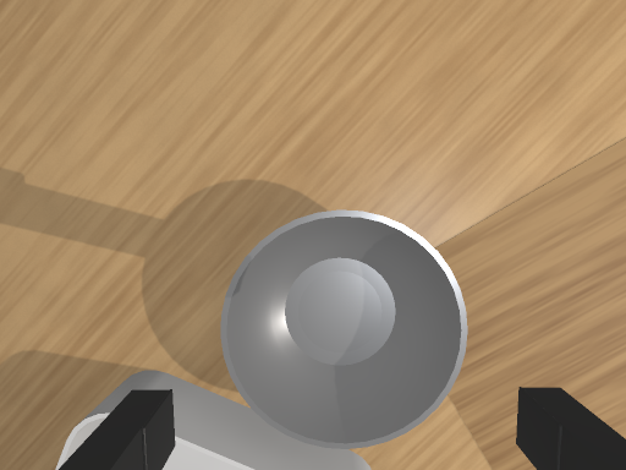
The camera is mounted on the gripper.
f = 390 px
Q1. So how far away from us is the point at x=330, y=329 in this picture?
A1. 21.8 cm

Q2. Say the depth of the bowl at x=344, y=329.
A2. 21.8 cm

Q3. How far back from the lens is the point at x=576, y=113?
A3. 20.7 cm

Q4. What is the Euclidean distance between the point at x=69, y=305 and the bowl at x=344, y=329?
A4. 16.1 cm

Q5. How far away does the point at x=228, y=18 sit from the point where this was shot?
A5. 20.6 cm

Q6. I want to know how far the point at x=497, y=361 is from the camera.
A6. 22.1 cm

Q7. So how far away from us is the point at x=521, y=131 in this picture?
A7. 20.8 cm

